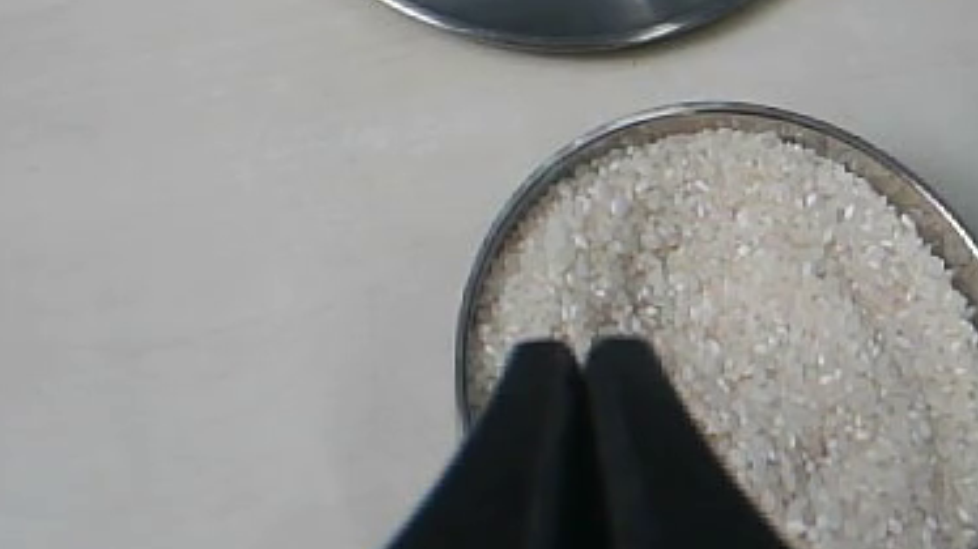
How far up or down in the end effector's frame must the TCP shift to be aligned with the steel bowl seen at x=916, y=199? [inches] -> 2.7 in down
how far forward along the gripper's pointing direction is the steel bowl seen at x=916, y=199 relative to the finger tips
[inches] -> 7.8 in
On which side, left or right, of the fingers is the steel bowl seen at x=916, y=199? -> right
